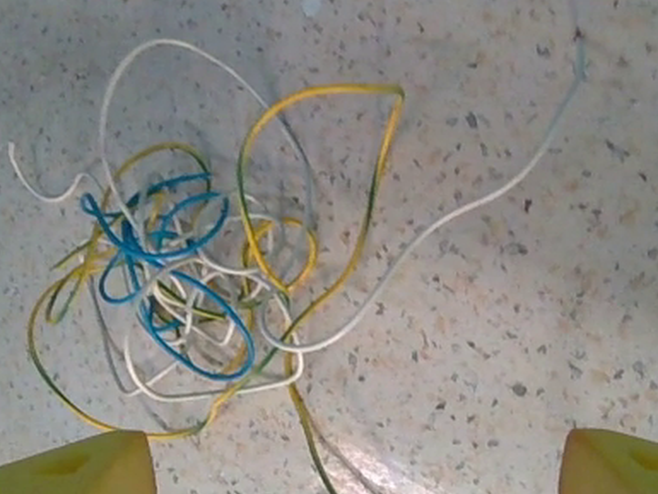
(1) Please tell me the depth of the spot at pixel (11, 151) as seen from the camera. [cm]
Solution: 31 centimeters.
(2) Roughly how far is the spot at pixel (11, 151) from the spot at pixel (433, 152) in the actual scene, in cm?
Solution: 21 centimeters.
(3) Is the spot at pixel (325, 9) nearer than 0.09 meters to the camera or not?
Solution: No.
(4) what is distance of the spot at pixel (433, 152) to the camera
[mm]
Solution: 192 millimeters.
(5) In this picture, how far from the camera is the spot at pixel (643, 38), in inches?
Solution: 6 inches.
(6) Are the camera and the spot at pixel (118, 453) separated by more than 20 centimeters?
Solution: No.
